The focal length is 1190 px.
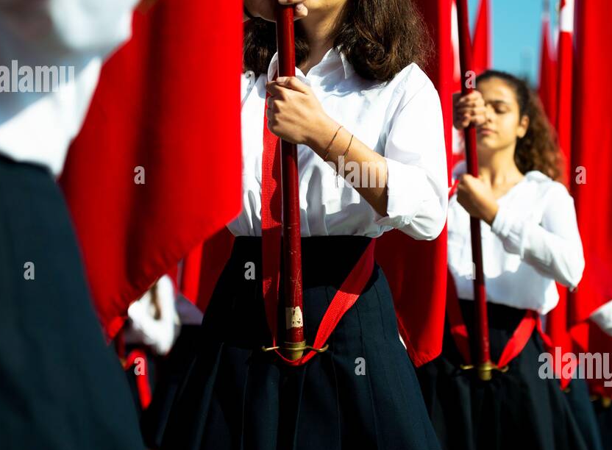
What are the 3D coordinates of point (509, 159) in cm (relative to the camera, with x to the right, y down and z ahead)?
(98, -31, 571)

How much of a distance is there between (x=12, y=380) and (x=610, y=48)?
17.6ft

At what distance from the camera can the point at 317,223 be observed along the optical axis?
3.01 metres

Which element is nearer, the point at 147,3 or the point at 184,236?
the point at 147,3

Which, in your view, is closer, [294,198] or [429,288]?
[294,198]

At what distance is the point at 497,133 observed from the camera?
562 centimetres

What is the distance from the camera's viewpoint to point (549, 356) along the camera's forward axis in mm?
5315

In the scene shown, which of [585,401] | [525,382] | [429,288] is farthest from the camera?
[585,401]

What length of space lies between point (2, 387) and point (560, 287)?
185 inches

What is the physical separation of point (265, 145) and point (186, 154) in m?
0.23

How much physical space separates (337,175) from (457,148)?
128 inches

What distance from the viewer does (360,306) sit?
2994 mm

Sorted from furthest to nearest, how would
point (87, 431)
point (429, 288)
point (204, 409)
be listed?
1. point (429, 288)
2. point (204, 409)
3. point (87, 431)

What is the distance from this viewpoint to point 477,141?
18.9 feet

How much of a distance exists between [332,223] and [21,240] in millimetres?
1364

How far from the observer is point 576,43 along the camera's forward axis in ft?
21.5

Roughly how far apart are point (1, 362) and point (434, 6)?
10.5 feet

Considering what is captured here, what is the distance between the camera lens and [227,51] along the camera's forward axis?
9.96 ft

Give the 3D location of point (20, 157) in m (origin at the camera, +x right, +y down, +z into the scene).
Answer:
(-0.42, -0.10, 1.76)

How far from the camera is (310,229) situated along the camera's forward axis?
9.92 ft

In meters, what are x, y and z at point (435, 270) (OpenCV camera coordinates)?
(0.47, 0.17, 4.34)

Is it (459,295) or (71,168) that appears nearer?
(71,168)

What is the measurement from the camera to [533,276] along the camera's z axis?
518 centimetres
